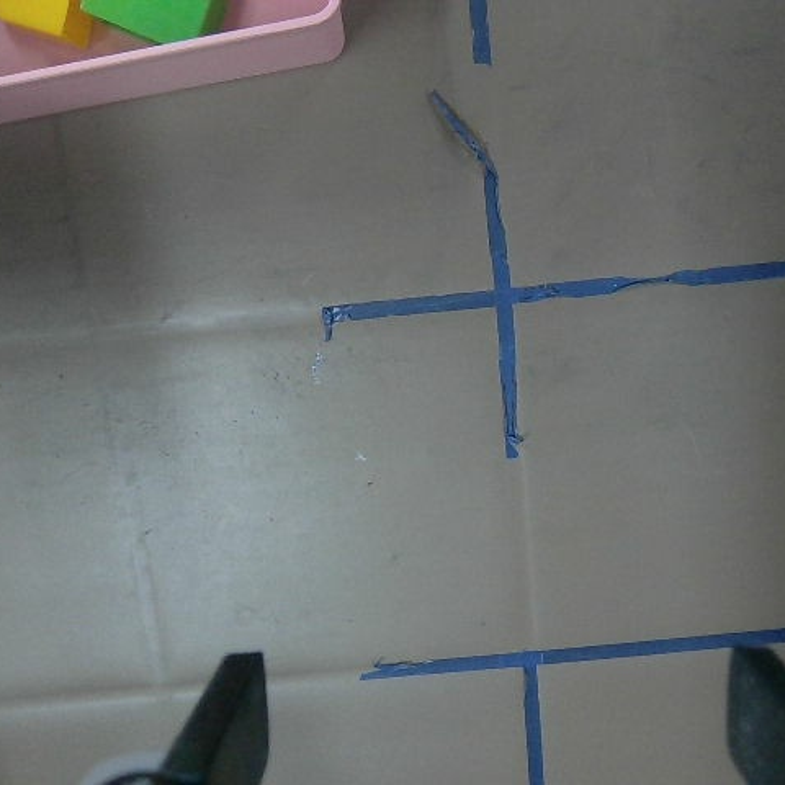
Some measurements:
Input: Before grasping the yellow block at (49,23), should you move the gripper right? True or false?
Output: false
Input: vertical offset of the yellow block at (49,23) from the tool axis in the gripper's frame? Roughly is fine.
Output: up: 23 cm
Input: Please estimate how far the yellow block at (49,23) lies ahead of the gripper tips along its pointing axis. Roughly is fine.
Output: 28 cm
